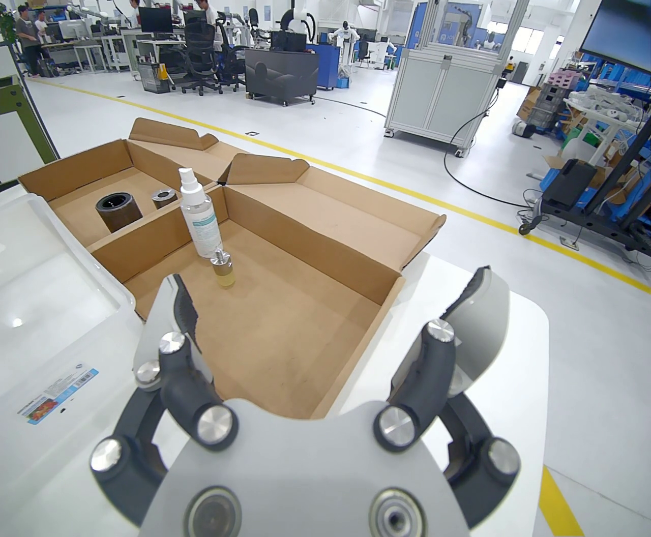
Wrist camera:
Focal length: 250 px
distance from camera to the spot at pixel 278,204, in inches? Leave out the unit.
15.4
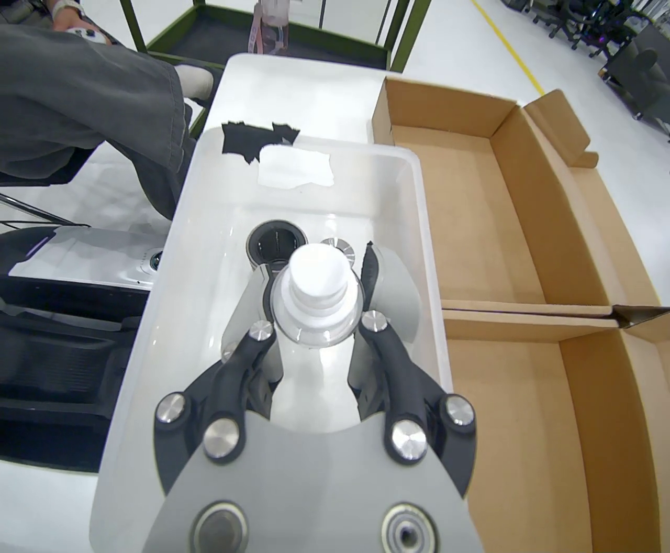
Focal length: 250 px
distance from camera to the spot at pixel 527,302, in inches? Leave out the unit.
11.4
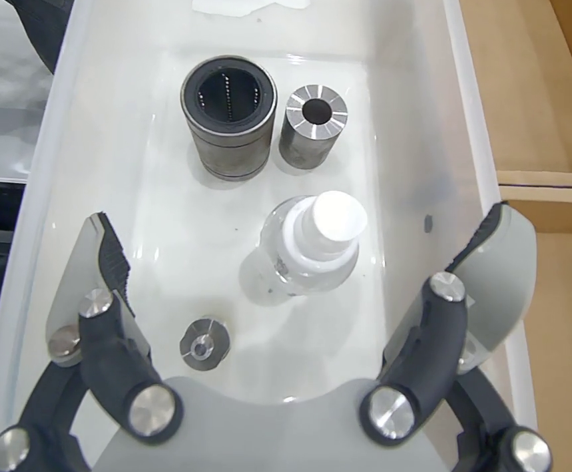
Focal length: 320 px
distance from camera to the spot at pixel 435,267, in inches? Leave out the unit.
6.7
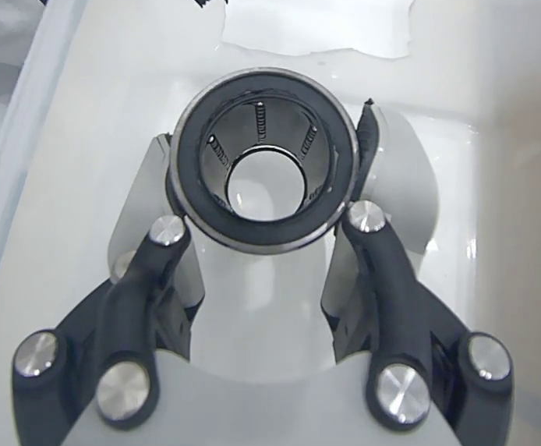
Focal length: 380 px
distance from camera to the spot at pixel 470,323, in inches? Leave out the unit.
7.4
